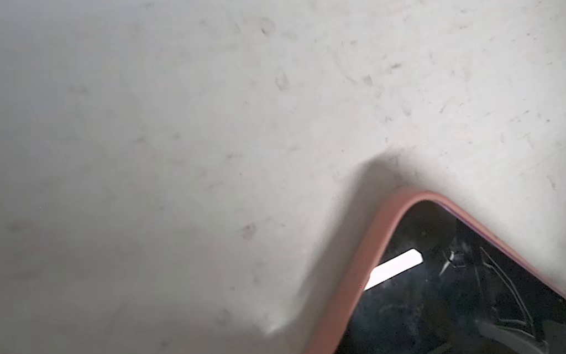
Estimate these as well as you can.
the point at (393, 327) observed depth	105 millimeters
depth at the point at (449, 352)	112 millimeters
the point at (354, 189) depth from viewpoint	110 millimeters
Distance (the point at (126, 45), the point at (354, 189))	64 millimeters
depth at the point at (126, 45)	89 millimeters
camera depth of the point at (538, 336)	123 millimeters
distance the point at (449, 352) to the point at (482, 121)	77 millimeters
